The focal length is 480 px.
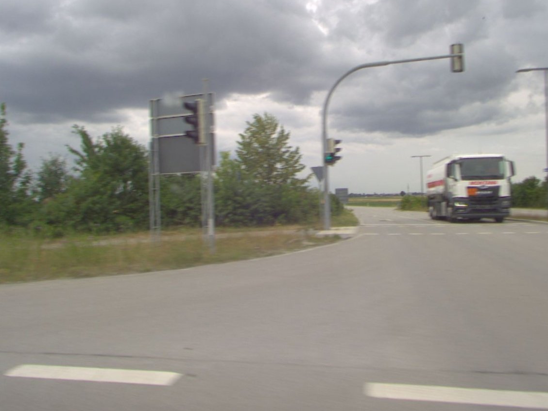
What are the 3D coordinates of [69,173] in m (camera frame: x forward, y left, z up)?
(20.96, 8.85, 1.33)

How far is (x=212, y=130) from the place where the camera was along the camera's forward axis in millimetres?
12632

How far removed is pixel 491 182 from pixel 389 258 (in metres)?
12.9

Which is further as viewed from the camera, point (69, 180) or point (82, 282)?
point (69, 180)

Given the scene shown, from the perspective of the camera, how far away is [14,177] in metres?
18.9

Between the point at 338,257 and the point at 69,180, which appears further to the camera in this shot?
the point at 69,180

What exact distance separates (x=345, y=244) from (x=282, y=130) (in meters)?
12.7

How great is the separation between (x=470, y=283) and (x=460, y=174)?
606 inches

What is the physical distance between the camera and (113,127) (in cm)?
2099

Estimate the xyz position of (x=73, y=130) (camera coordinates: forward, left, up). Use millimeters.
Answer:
(22070, 9162, 3289)

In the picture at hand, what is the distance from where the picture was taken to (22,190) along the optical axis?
756 inches

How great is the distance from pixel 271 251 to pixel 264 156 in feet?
42.0

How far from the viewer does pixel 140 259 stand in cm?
1006

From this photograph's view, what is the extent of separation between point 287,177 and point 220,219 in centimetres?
447

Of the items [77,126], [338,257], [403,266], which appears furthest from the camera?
[77,126]

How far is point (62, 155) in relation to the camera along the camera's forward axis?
67.9ft

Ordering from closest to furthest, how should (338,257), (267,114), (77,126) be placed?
(338,257)
(77,126)
(267,114)

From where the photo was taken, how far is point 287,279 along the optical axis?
7841 mm

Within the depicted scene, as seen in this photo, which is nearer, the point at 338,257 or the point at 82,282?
the point at 82,282

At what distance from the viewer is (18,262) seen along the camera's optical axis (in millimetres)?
9236

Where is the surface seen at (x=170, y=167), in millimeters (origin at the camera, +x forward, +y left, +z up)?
(13080, 2821, 984)

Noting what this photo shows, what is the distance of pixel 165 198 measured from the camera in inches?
802

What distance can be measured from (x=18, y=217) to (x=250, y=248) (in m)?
11.4
